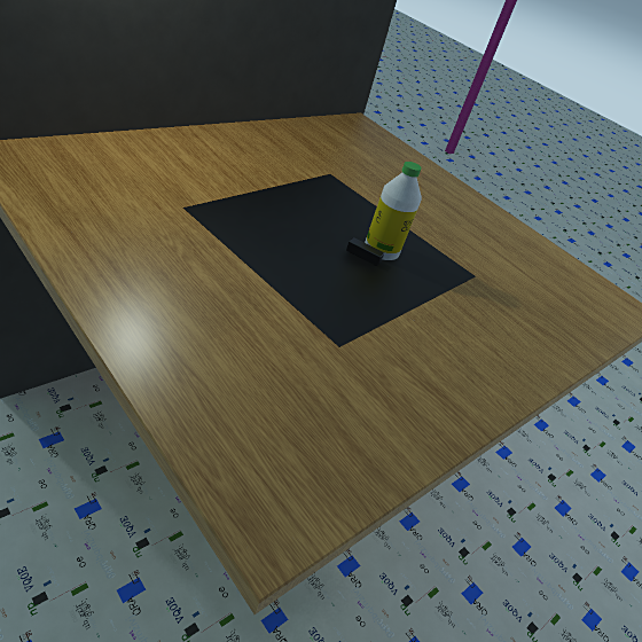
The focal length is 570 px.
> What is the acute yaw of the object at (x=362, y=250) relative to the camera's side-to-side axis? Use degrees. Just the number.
29
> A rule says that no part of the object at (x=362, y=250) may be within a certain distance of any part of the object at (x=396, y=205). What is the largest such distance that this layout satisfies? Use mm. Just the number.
7
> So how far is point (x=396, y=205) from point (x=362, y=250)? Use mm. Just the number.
98
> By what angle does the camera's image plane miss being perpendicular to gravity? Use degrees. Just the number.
51
